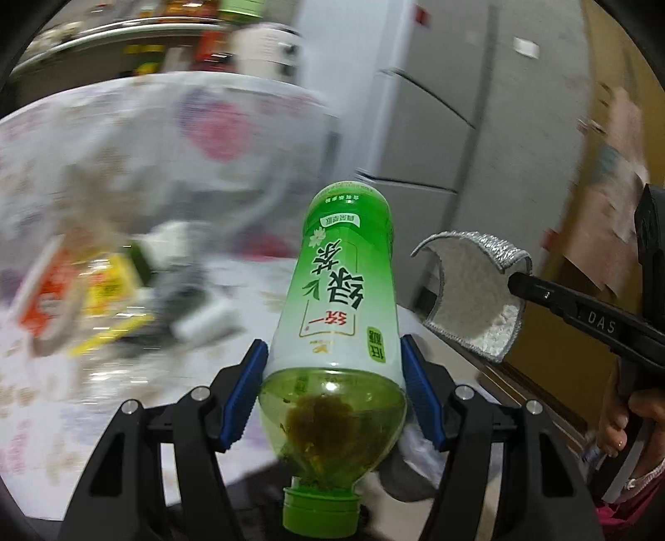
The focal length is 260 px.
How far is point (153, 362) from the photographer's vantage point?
0.216m

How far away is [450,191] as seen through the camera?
825 mm

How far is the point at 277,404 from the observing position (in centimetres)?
8.4

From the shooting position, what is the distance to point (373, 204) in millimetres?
163

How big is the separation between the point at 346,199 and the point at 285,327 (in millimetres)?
93

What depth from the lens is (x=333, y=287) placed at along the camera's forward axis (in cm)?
11.1

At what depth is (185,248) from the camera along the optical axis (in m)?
0.259

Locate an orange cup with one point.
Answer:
(45, 291)

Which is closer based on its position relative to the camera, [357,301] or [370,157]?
[357,301]

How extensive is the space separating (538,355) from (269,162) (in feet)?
3.599

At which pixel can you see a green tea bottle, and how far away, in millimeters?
(341, 291), 110 millimeters

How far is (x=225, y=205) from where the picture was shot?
402mm

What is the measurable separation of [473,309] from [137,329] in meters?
0.329

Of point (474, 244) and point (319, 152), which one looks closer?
point (474, 244)

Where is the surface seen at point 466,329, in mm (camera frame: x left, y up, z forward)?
(-127, -46, 216)

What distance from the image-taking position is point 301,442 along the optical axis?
0.253 feet

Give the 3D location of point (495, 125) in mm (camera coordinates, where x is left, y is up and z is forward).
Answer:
(-640, 607, 712)

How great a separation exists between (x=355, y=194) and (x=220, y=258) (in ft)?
1.192

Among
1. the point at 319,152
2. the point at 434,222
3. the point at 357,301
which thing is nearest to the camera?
the point at 357,301

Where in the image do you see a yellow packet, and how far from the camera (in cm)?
[112, 286], 23.9 cm
